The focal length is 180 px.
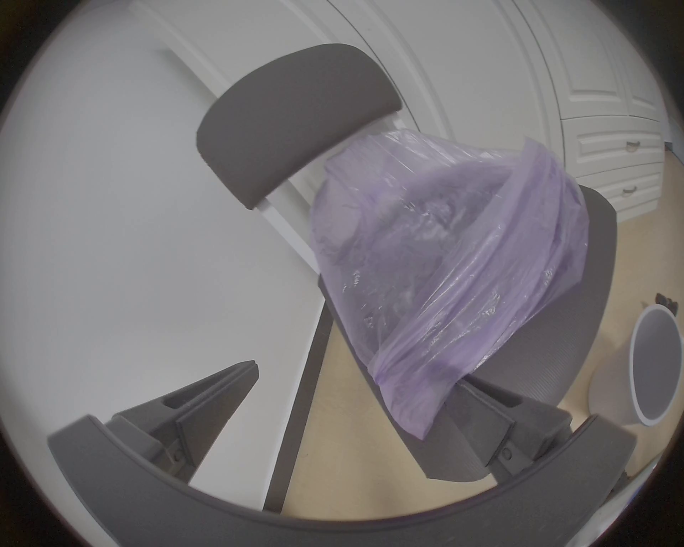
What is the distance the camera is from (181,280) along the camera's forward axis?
393 millimetres

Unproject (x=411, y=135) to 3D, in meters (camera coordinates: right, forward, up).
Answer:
(0.099, 0.216, 0.199)

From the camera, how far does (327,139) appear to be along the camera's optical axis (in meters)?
0.281

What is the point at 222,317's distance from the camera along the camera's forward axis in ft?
1.582

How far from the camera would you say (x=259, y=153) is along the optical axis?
0.809ft

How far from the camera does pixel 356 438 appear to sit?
1.552 ft

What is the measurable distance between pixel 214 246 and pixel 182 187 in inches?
8.87

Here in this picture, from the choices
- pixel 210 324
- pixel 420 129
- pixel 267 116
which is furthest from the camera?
pixel 210 324

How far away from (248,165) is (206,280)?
1.246ft

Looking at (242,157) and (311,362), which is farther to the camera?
(311,362)

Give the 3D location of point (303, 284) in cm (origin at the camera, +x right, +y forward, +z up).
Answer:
(-16.8, 79.5, -4.3)

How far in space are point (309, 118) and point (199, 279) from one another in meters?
0.488

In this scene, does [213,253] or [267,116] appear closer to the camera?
[267,116]

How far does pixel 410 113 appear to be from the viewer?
0.330 metres

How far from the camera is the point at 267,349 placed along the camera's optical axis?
1.903 ft

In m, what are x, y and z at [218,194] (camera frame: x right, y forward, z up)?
(-0.433, 0.545, 0.283)

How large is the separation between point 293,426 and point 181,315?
1.788 ft

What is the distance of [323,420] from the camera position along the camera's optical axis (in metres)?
0.576

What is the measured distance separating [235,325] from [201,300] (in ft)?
0.429

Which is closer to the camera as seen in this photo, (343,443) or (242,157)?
(242,157)

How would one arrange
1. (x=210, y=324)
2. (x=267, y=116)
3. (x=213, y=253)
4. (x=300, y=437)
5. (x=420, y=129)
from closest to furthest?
1. (x=267, y=116)
2. (x=420, y=129)
3. (x=210, y=324)
4. (x=213, y=253)
5. (x=300, y=437)

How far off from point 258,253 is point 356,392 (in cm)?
61.5

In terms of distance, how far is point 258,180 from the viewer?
0.264 meters
